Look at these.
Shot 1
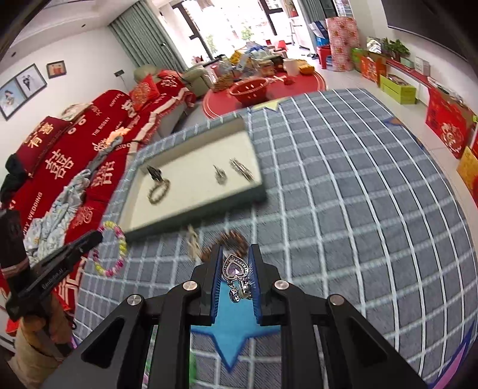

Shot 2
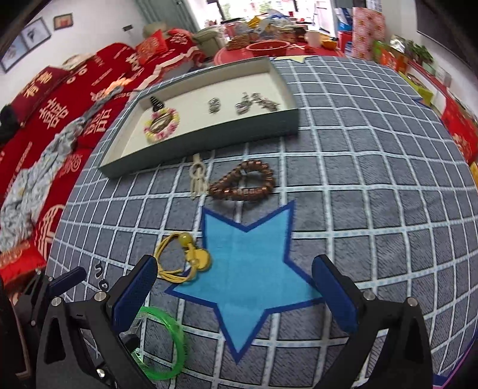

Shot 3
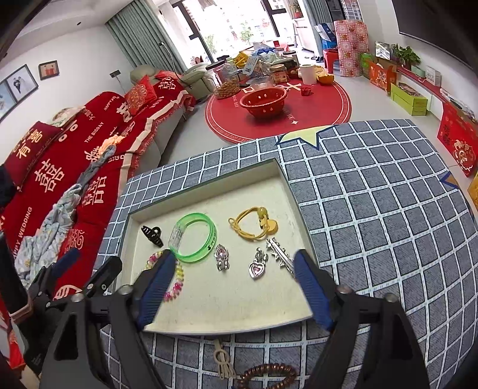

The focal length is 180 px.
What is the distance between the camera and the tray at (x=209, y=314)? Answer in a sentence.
In camera coordinates, the tray at (x=209, y=314) has a depth of 19.1cm.

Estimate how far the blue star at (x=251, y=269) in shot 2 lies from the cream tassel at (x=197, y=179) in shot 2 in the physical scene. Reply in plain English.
Straight-line distance, the cream tassel at (x=197, y=179) in shot 2 to the blue star at (x=251, y=269) in shot 2: 10.7cm.

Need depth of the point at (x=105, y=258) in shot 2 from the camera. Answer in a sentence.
The image puts the point at (x=105, y=258) in shot 2 at a depth of 18.2cm.

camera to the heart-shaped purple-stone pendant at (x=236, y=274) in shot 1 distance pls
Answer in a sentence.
The camera depth at the heart-shaped purple-stone pendant at (x=236, y=274) in shot 1 is 11.7cm.

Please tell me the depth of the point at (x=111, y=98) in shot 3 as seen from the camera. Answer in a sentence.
Looking through the camera, the point at (x=111, y=98) in shot 3 is about 153.1cm away.

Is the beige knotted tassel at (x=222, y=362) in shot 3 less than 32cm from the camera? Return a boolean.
True

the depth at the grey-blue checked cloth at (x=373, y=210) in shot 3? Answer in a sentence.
Looking through the camera, the grey-blue checked cloth at (x=373, y=210) in shot 3 is about 18.9cm away.

